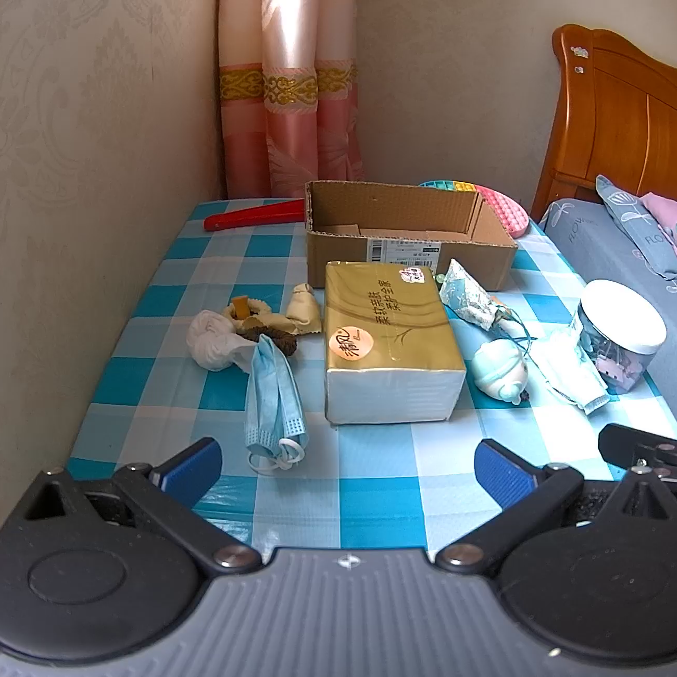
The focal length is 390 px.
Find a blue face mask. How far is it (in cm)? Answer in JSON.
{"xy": [276, 431], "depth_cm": 23.6}
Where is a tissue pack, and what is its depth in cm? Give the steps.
Pixel: (395, 360)
Endpoints: (326, 343), (456, 342)
Span in pixels = √((456 − 326)² + (343 − 342)²) = 130 px
Physical span ≈ 9.3 cm
Depth = focal length × physical span ÷ span in pixels = 390 × 9.3 ÷ 130 = 27.9 cm
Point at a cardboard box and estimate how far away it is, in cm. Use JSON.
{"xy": [354, 222], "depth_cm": 49.0}
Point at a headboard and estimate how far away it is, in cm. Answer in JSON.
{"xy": [638, 121], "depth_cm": 85.2}
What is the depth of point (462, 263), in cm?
39.4
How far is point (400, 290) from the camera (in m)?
0.312
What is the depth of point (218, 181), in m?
0.670
